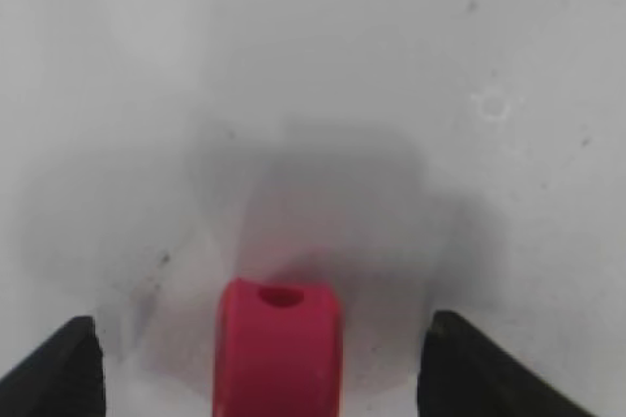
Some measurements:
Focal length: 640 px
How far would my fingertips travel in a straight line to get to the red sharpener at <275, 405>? 2.5 centimeters
